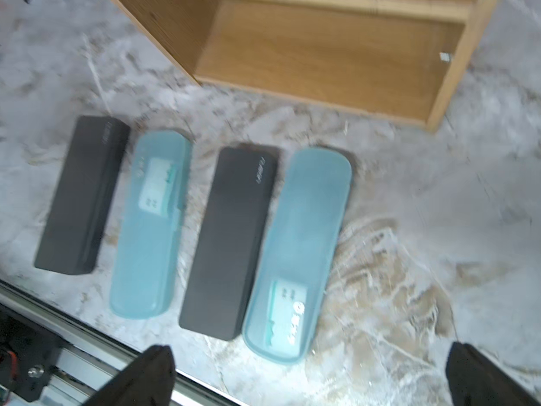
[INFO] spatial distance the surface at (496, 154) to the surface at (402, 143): 9.8 centimeters
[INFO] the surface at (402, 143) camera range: 31.4 centimeters
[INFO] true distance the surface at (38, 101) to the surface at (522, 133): 68.6 centimeters
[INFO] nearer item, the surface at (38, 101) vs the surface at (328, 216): The surface at (328, 216)
